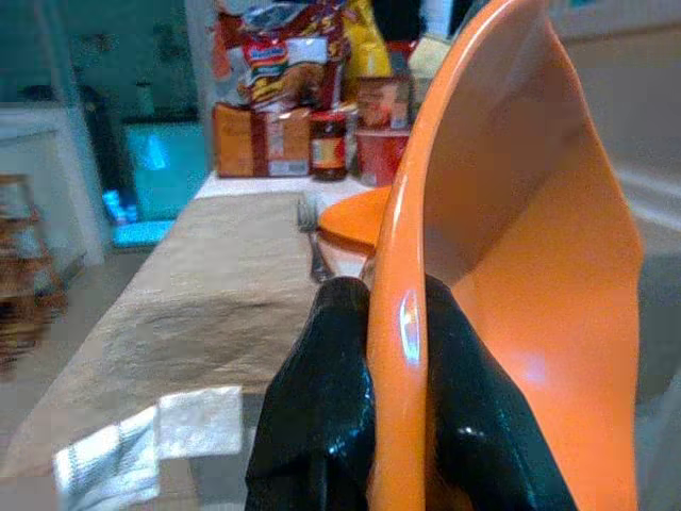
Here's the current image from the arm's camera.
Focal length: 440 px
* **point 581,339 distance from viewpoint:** 19.3cm
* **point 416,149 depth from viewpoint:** 7.6cm
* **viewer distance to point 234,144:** 71.6cm
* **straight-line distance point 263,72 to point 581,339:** 63.6cm
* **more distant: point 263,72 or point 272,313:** point 263,72
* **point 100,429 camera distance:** 31.9cm
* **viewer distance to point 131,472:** 32.3cm
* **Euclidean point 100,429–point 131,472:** 4.0cm
